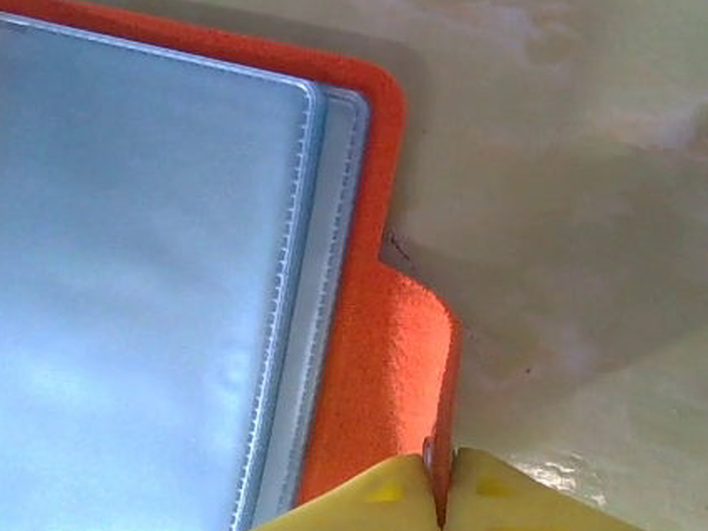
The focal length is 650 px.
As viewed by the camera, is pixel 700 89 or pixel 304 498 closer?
pixel 700 89

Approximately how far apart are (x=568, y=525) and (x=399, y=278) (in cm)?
4.9

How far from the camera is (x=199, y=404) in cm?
11.4

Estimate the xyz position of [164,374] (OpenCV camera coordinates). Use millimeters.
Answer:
(-31, 18, 114)

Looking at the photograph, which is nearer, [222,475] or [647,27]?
[647,27]

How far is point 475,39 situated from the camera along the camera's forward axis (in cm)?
10.0

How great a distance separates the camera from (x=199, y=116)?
0.339ft

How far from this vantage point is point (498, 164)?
0.104m

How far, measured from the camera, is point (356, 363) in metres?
0.112

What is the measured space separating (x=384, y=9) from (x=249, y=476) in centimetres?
8.1

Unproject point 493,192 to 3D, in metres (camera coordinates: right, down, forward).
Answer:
(0.023, -0.012, 0.105)

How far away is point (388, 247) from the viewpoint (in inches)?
4.34

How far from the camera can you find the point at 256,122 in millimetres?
102

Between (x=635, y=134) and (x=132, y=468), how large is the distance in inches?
4.00

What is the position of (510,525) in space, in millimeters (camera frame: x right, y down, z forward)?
(17, 28, 71)

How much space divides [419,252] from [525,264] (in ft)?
0.058

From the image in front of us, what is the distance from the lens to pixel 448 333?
0.109 m

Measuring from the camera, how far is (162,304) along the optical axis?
11.1cm

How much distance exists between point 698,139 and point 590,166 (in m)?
0.017

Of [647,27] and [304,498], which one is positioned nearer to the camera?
[647,27]

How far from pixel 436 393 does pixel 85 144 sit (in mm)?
70
